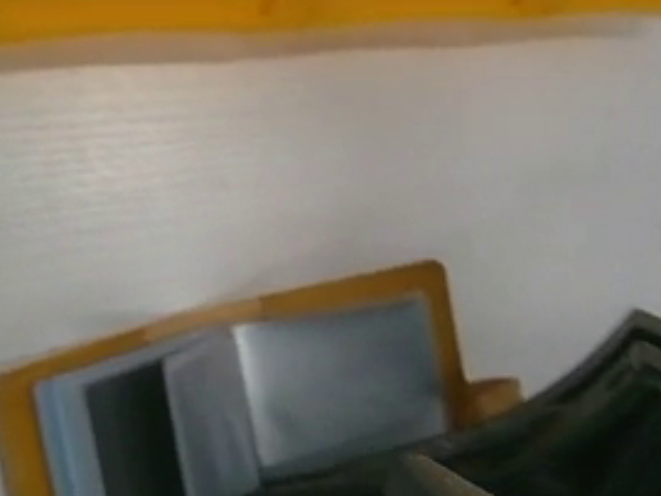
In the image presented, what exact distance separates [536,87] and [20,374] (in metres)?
0.27

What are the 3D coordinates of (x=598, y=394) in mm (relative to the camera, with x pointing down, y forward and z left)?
(35, 264, -62)

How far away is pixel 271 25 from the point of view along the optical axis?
331 mm

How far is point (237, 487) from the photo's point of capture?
0.31 m

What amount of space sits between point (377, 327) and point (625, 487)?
11.4 cm

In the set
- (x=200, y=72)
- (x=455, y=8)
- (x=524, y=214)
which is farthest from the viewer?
(x=524, y=214)

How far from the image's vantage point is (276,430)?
0.32m

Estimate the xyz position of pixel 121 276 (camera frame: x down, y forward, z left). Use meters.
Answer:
(0.008, 0.314, 0.062)

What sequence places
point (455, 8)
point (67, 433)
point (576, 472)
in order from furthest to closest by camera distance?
1. point (455, 8)
2. point (67, 433)
3. point (576, 472)

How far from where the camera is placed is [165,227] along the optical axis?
326mm

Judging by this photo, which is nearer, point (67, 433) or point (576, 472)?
point (576, 472)

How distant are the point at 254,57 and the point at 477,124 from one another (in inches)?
4.54

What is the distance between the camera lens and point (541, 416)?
28.0cm

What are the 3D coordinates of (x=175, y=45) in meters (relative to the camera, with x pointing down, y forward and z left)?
(-0.063, 0.335, 0.049)

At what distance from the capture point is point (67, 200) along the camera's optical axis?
0.30 meters

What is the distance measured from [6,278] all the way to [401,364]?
13.1cm

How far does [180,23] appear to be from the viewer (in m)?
0.30

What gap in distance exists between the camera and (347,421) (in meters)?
0.34

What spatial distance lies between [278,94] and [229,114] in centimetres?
2.3

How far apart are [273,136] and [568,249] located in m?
0.17

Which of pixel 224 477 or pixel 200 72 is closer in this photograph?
pixel 224 477

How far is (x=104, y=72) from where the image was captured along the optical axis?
1.033 ft
